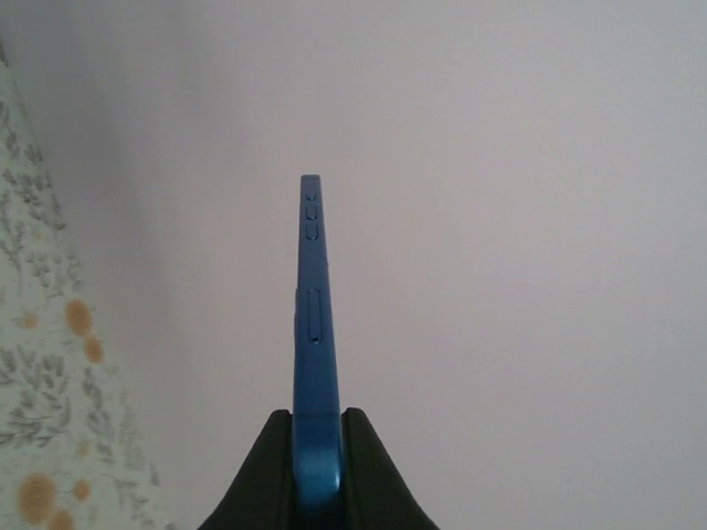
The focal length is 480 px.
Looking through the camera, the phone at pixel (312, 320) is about 10.3 cm away.
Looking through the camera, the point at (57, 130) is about 49.1 cm away.
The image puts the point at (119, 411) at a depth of 51.6 cm.
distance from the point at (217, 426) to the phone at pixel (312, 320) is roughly 49.1 cm
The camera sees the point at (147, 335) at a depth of 52.2 cm.
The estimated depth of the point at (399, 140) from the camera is 47.5 cm.
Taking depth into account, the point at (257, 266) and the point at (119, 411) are 23.2 cm apart.
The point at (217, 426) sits 53.6 cm from the camera.
